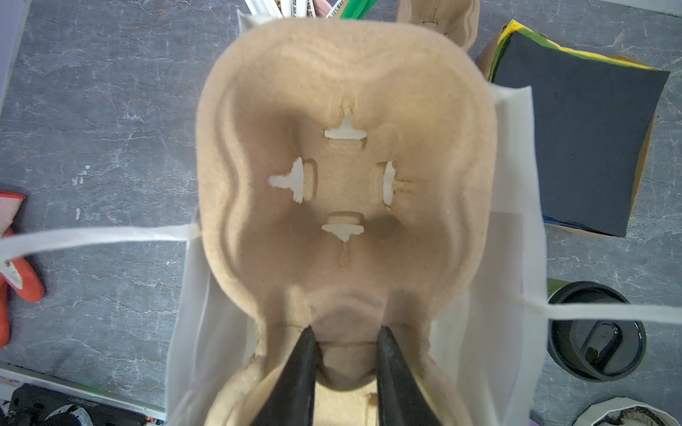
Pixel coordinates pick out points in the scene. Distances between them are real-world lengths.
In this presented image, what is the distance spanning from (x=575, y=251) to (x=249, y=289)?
17.89 inches

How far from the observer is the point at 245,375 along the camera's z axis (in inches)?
3.65

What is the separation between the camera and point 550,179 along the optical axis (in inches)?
12.01

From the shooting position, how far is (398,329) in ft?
0.307

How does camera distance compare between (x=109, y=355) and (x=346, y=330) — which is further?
(x=109, y=355)

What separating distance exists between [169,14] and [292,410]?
534mm

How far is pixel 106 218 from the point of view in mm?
369

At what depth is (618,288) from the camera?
1.132ft

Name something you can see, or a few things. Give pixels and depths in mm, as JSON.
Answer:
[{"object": "pulp carrier", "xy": [346, 92], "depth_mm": 93}]

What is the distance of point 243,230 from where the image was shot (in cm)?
9.0

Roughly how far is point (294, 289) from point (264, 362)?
0.093 feet

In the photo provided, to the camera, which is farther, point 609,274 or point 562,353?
point 609,274

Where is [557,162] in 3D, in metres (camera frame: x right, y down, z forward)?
(0.271, -0.051, 0.306)

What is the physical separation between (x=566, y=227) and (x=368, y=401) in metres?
0.357

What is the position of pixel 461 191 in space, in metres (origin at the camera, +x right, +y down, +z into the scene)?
(0.043, -0.005, 0.089)

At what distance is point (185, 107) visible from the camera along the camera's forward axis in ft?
1.224

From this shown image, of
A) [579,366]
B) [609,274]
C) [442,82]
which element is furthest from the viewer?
[609,274]

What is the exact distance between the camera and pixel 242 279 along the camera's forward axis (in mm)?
89
